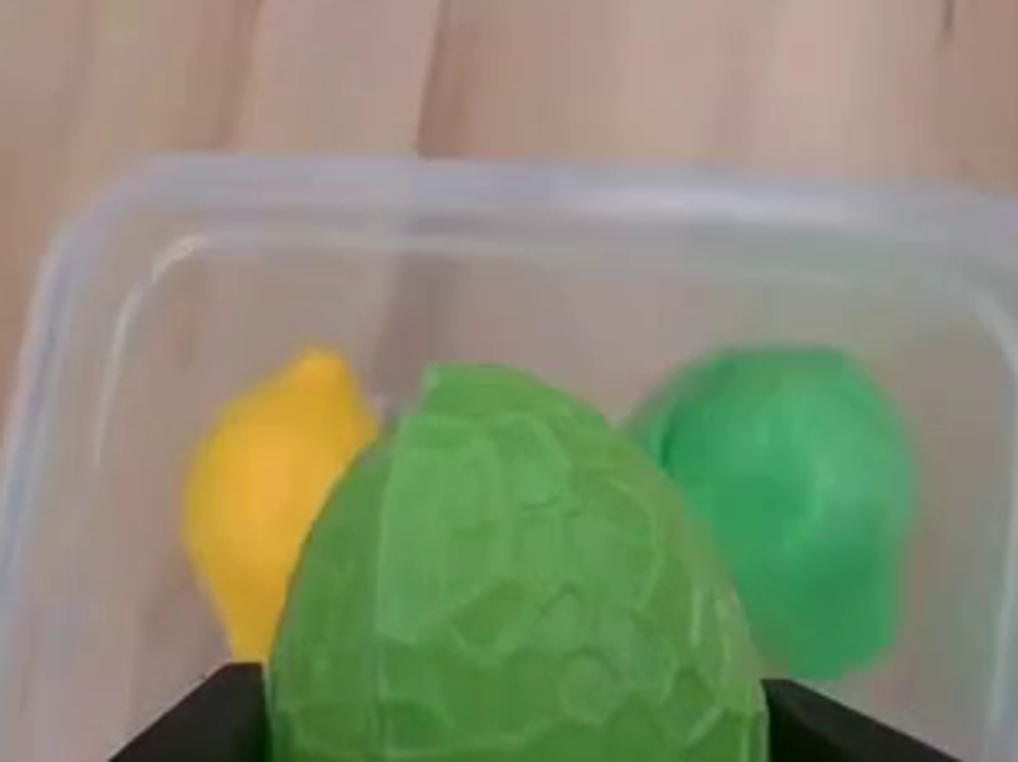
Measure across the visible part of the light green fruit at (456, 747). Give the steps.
True span ~ 4.3 cm
Endpoints: (270, 747), (767, 747)
Apparent span = 767 - 270 = 497 px
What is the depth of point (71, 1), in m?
0.277
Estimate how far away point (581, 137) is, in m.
0.233
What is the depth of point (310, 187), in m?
0.172
